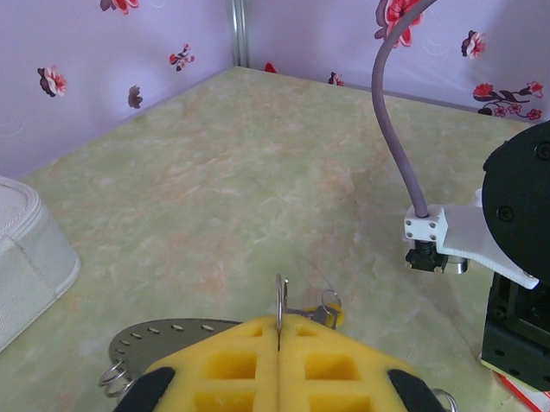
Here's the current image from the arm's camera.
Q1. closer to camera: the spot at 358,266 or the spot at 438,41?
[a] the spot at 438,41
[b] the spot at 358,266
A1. [b] the spot at 358,266

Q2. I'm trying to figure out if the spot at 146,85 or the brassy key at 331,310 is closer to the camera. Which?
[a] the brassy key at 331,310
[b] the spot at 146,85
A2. [a] the brassy key at 331,310

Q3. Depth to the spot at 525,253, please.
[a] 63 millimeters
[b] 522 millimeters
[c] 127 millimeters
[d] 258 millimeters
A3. [c] 127 millimeters

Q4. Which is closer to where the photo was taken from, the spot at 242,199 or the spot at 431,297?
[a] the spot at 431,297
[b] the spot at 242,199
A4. [a] the spot at 431,297

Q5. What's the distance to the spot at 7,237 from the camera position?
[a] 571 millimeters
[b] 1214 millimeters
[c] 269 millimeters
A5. [c] 269 millimeters

